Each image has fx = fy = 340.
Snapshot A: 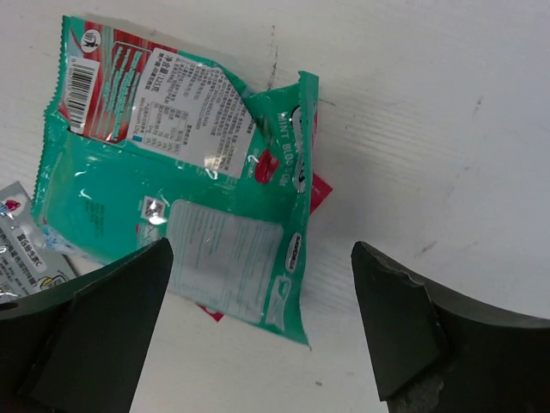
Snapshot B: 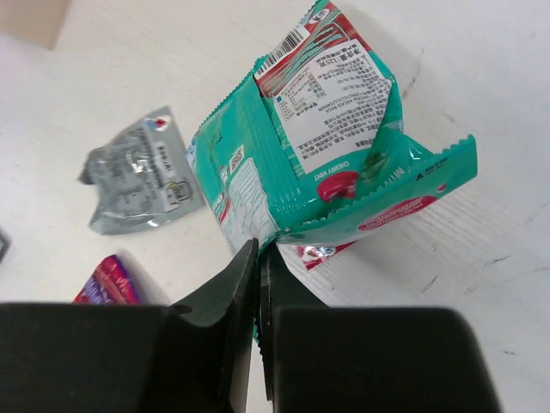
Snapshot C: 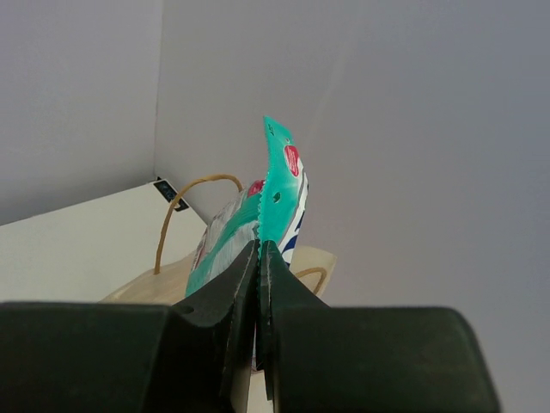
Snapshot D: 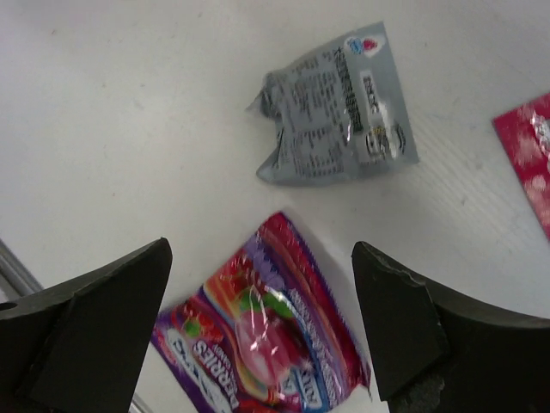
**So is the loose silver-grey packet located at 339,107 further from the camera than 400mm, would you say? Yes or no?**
No.

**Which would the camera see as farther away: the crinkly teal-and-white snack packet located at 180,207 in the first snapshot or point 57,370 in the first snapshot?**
The crinkly teal-and-white snack packet located at 180,207 in the first snapshot.

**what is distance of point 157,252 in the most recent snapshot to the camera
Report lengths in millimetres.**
133mm.

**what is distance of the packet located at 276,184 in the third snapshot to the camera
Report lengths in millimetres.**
153mm.

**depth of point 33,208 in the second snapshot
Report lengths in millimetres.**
327mm.

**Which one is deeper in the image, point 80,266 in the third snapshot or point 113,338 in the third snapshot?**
Point 80,266 in the third snapshot.

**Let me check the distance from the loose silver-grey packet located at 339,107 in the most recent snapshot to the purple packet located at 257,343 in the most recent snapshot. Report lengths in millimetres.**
164mm.

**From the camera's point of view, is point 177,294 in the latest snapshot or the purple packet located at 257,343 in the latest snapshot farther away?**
Point 177,294 in the latest snapshot.

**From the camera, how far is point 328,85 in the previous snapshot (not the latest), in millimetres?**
454mm.

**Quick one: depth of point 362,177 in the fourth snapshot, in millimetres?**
220mm.

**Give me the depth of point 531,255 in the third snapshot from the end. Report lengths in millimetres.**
210mm.

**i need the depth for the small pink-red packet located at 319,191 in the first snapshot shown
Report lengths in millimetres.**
185mm.

